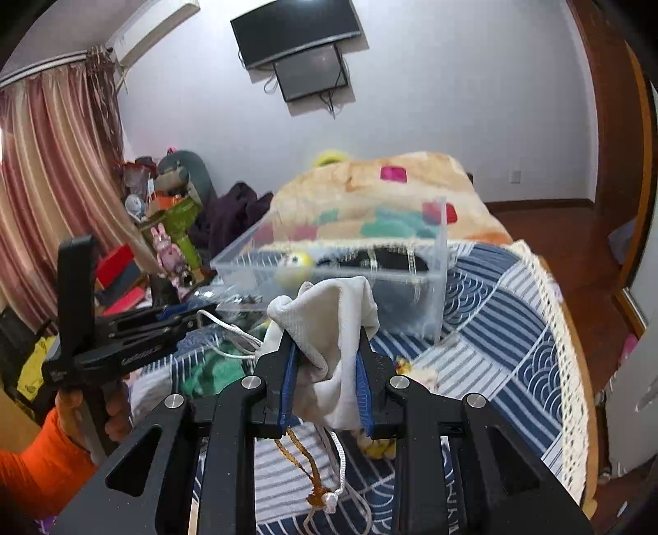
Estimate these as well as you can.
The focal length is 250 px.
Tell which is farther away: the surface at column 212, row 210 or the surface at column 501, row 136.
A) the surface at column 212, row 210
B) the surface at column 501, row 136
B)
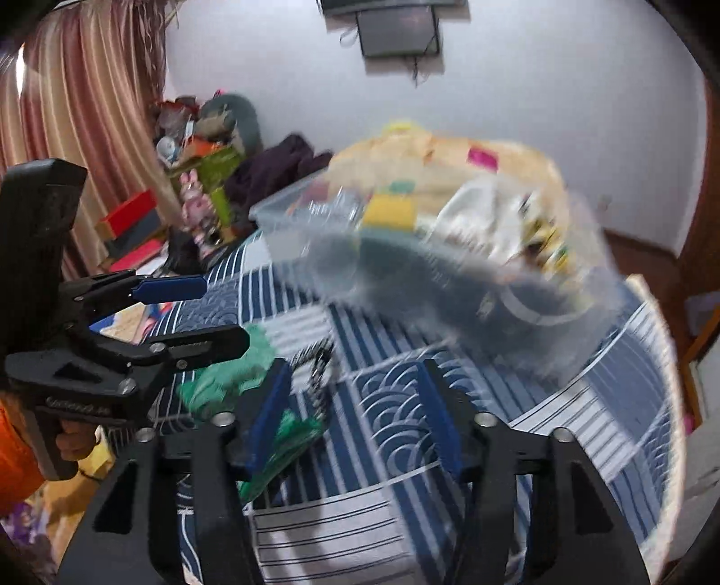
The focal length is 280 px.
Tell which is farther away: the surface at column 434, row 94 or the surface at column 382, row 400.
A) the surface at column 382, row 400
B) the surface at column 434, row 94
B)
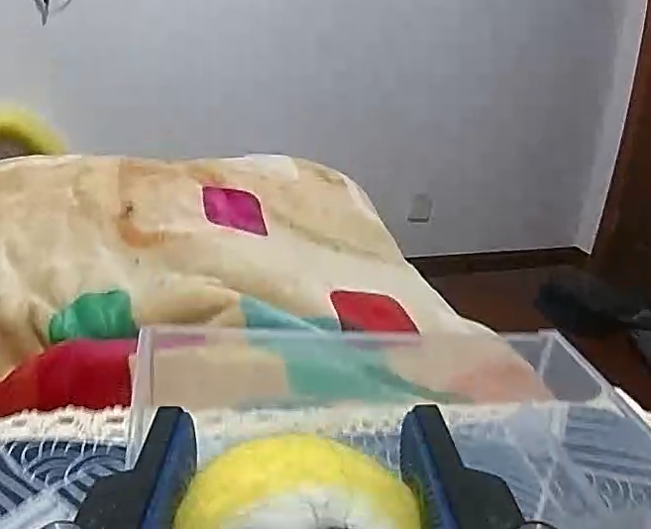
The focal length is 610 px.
Tell which is farther away: the surface at column 70, row 324 or the surface at column 410, row 487.
A) the surface at column 70, row 324
B) the surface at column 410, row 487
A)
